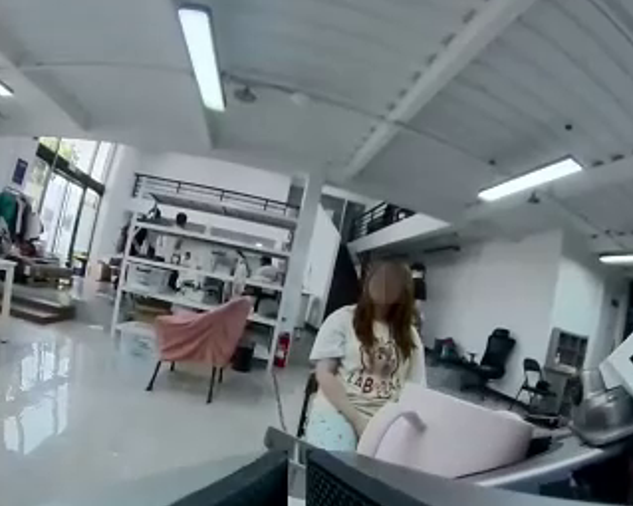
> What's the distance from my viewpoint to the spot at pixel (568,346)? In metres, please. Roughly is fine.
3.61
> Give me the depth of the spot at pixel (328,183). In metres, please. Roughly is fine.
4.22
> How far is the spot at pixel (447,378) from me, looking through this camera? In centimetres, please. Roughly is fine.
449
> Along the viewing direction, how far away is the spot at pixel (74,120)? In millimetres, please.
3097
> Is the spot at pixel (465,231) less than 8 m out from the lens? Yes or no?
yes
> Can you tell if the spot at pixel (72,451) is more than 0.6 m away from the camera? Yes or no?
yes
